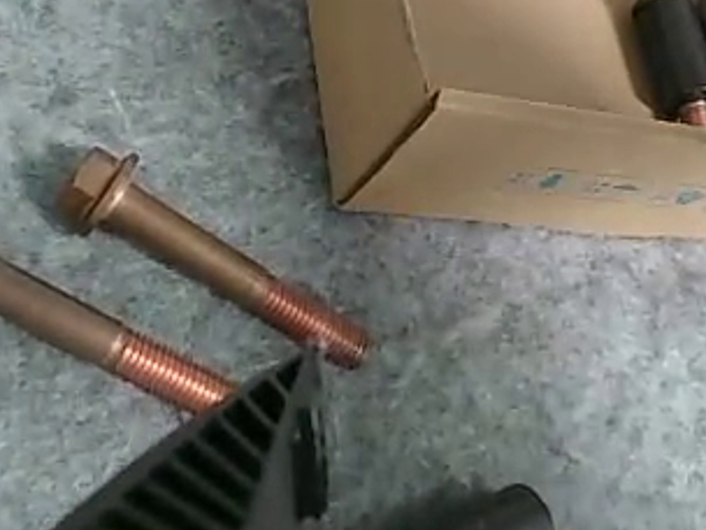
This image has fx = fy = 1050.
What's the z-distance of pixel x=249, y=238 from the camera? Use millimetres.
242 mm
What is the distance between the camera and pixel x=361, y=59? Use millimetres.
242 mm
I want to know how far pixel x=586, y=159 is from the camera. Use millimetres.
243 mm
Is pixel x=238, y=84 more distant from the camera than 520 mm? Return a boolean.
false
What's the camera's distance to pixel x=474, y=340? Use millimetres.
256 mm
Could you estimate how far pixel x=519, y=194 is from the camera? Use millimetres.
257 mm
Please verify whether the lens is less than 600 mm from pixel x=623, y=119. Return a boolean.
true
